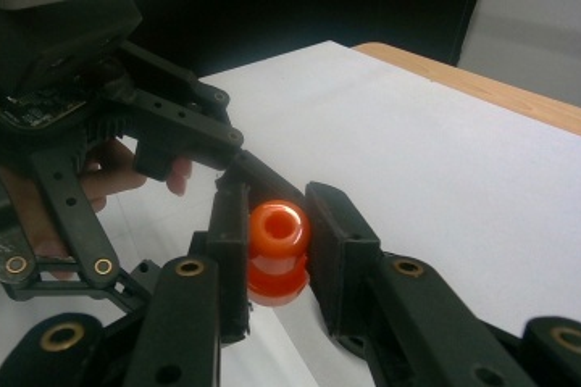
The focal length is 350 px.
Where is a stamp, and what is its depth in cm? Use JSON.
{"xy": [276, 249], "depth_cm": 9.3}
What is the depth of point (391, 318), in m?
0.060
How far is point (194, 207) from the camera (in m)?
0.294
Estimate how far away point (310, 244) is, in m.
0.094
